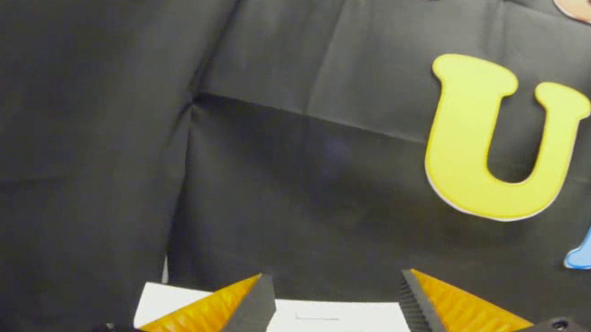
depth from camera for the spot at pixel (522, 315)
Approx. 16.9 in
Is the spot at pixel (360, 274) less than 30 in from the camera? Reply YES or NO.
YES
does the spot at pixel (195, 148) sit closer to the lens than the spot at pixel (337, 231) does
Reply YES or NO.
NO
what depth is the spot at pixel (265, 204) at
Approx. 25.9 in
I need to know if the spot at pixel (109, 186) is closer than 13 in to the camera. Reply YES or NO.
NO
What's the camera depth reading for the spot at pixel (188, 5)?
Approx. 22.6 in
